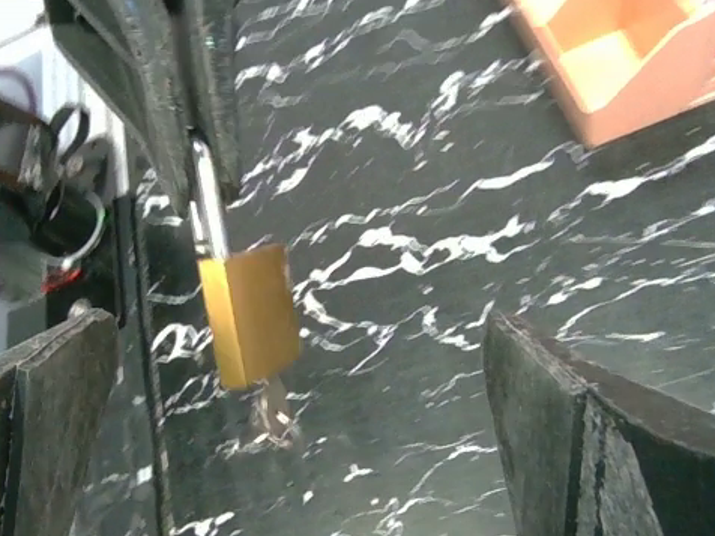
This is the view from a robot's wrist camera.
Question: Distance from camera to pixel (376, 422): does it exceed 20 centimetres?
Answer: Yes

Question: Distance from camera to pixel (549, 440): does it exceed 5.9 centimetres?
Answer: Yes

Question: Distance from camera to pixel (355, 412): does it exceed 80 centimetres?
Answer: No

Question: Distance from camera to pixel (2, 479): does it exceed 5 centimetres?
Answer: Yes

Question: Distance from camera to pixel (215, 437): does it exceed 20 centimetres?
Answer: Yes

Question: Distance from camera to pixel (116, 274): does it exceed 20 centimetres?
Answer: Yes

